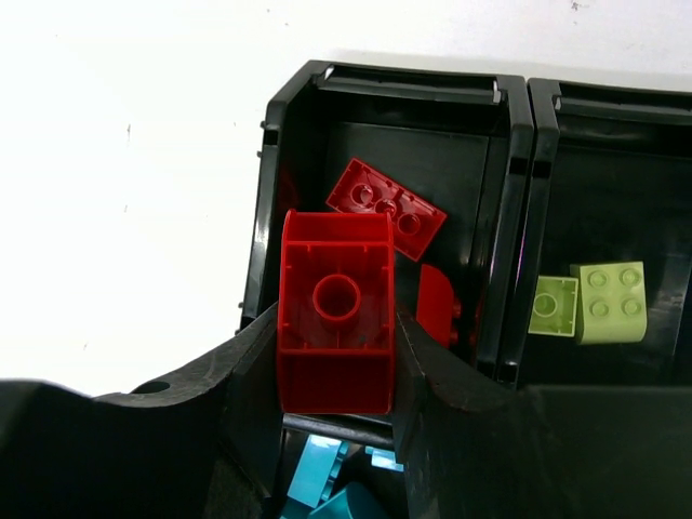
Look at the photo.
**width check, the pale lime green lego at pixel [611, 303] vs 8.2 cm: is it wider**
No.

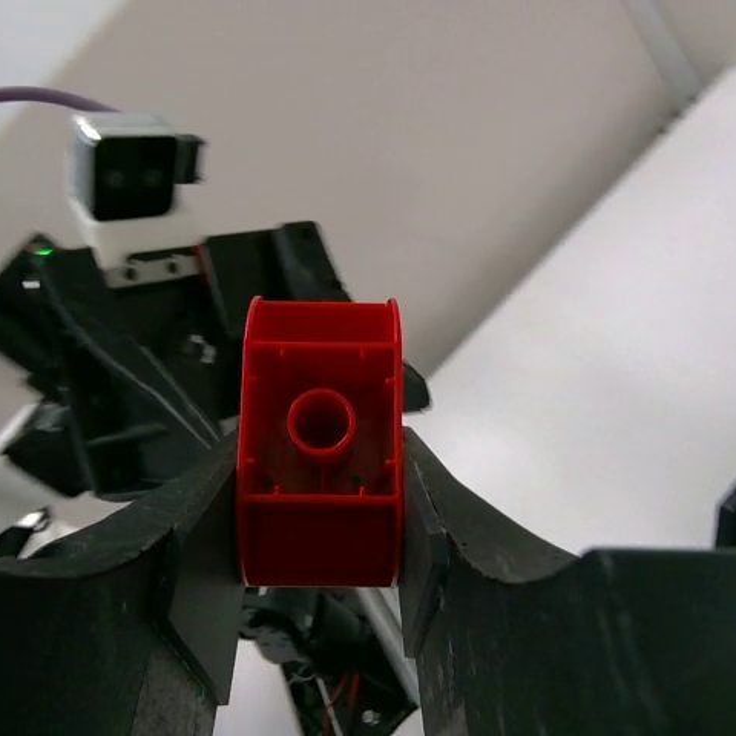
**width check, the red lego vs 7 cm: is it wider**
No.

